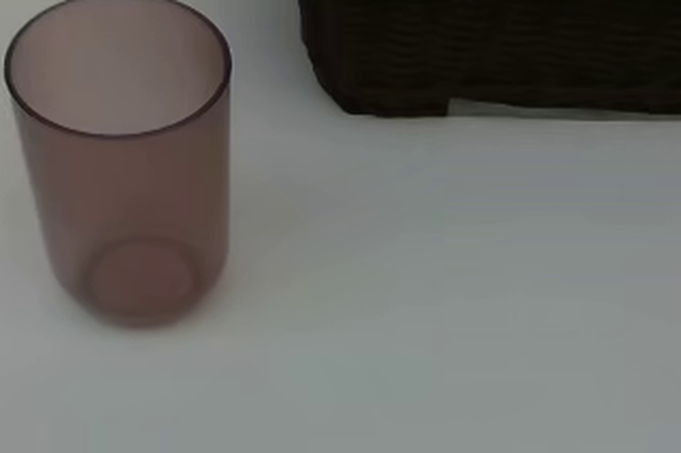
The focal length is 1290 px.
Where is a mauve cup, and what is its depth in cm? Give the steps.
Location: (118, 75)
Edges: (26, 159), (226, 159)
Apparent span = 226 − 26 = 200 px
Real span ≈ 6.3 cm
Distance from the camera = focal length × real span / apparent span = 1290 × 6.3 / 200 = 40.6 cm
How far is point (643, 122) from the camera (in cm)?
53.9
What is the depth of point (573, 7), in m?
0.477
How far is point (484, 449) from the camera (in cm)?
44.3
